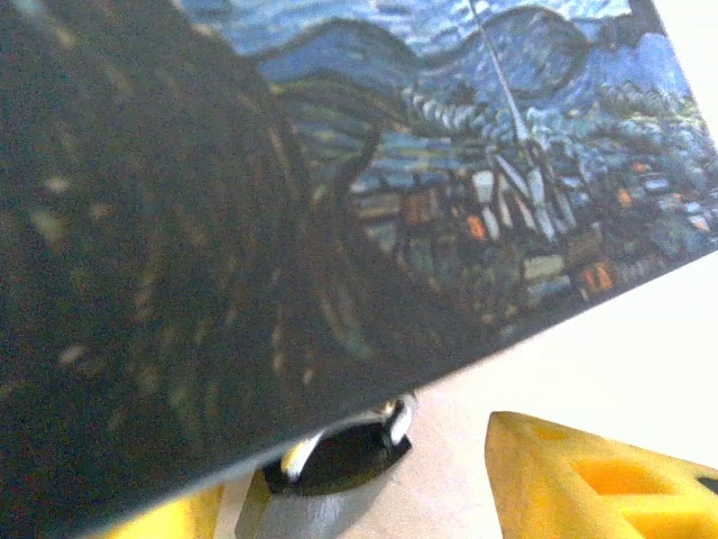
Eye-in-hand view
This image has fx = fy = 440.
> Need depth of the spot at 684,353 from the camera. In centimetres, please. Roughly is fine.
21 cm
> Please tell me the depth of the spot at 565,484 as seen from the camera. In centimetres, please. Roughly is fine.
6 cm
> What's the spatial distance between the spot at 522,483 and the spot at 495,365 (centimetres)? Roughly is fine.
7 cm
